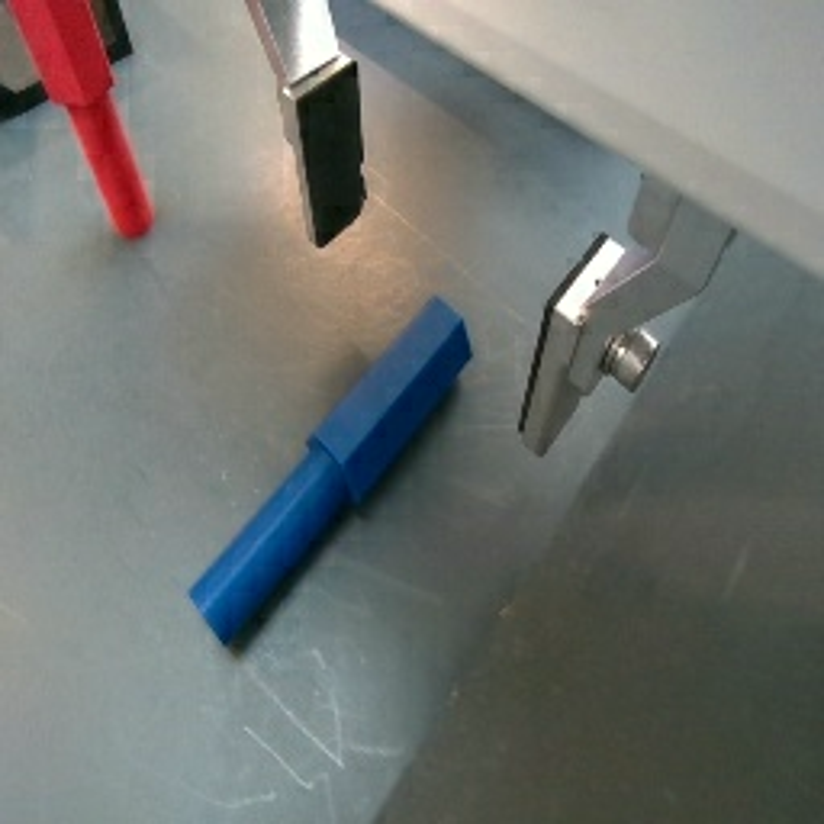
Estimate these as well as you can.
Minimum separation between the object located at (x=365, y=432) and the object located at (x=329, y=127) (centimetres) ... 4
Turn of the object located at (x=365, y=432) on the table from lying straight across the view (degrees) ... 47
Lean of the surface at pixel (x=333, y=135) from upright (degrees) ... 6
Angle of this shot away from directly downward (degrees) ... 34
